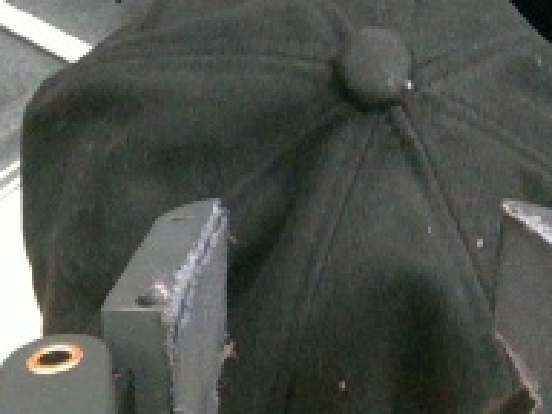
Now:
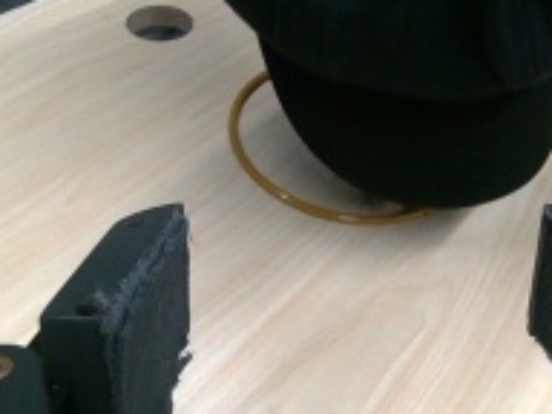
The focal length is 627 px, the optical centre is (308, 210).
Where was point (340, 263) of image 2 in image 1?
out of view
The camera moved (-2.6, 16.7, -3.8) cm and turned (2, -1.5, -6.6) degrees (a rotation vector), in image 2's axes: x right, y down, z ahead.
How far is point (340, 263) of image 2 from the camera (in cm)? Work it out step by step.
In image 1: out of view, so can't triangulate
Depth ≈ 34.1 cm
